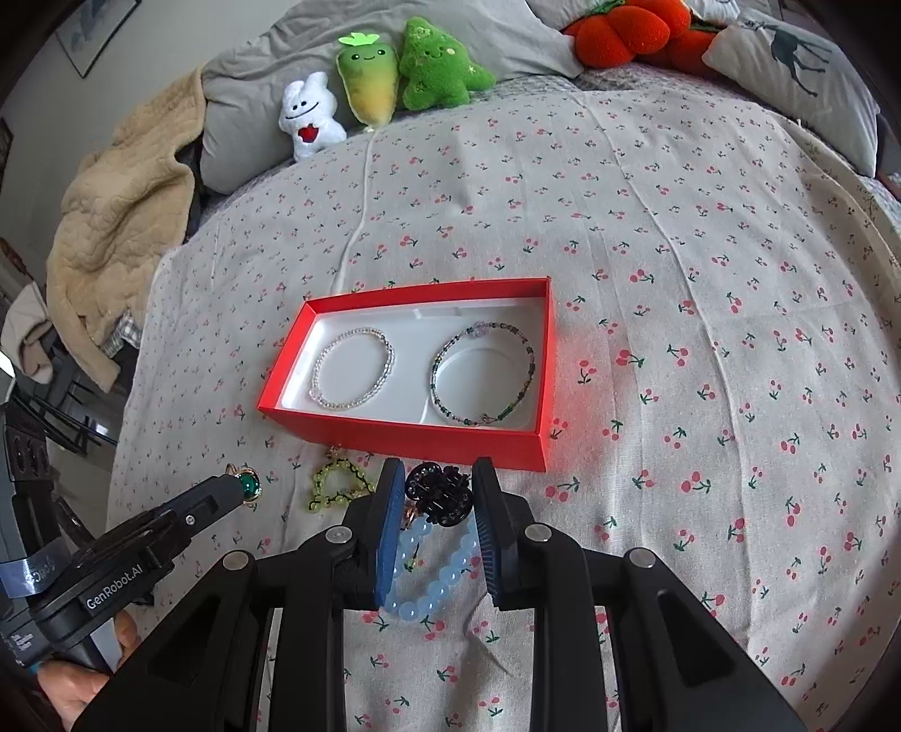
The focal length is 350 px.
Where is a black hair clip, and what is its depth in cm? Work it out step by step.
Position in the image: (442, 494)
Endpoints: (433, 523), (443, 467)
Span in pixels = sqrt((443 - 433)**2 + (523 - 467)**2) = 57 px
True span ~ 2.1 cm
Distance from the camera = focal length * true span / span in pixels = 350 * 2.1 / 57 = 12.9 cm
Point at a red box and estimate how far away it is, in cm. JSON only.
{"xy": [442, 443], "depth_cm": 17.3}
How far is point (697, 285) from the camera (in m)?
0.197
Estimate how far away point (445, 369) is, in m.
0.201
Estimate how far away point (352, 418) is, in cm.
17.6
